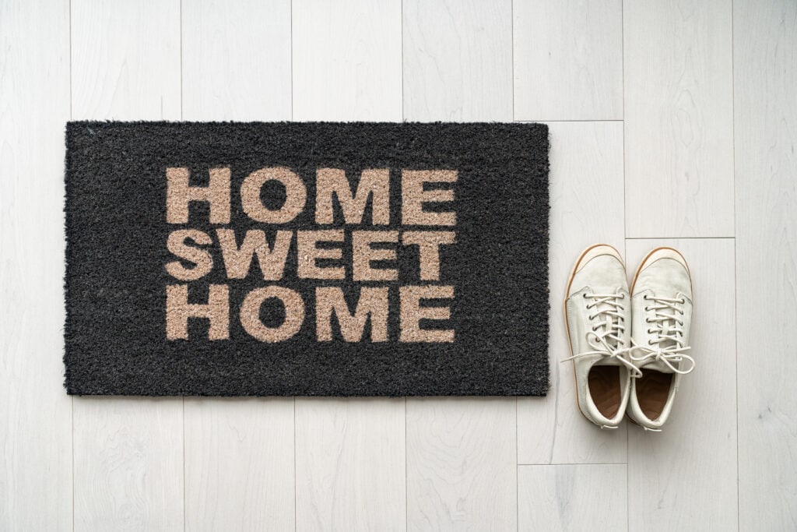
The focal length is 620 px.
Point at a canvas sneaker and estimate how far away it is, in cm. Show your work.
Pixel: (599, 335)
Edge pixels: (596, 245), (604, 428)
Size in pixels = sqrt((604 - 596)^2 + (428 - 245)^2) = 183 px
True size: about 26.5 cm
Depth = focal length * true size / size in pixels = 620 * 26.5 / 183 = 89.8 cm
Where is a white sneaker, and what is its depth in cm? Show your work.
Pixel: (660, 335)
Edge pixels: (652, 429), (666, 247)
Size in pixels = sqrt((666 - 652)^2 + (429 - 247)^2) = 183 px
True size: about 26.5 cm
Depth = focal length * true size / size in pixels = 620 * 26.5 / 183 = 89.8 cm
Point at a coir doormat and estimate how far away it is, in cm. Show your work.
Pixel: (307, 258)
Edge pixels: (68, 258), (546, 262)
Size in pixels = sqrt((546 - 68)^2 + (262 - 258)^2) = 478 px
True size: about 70.1 cm
Depth = focal length * true size / size in pixels = 620 * 70.1 / 478 = 90.9 cm
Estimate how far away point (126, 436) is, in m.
0.92
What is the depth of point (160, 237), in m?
0.92
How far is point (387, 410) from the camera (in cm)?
92.4
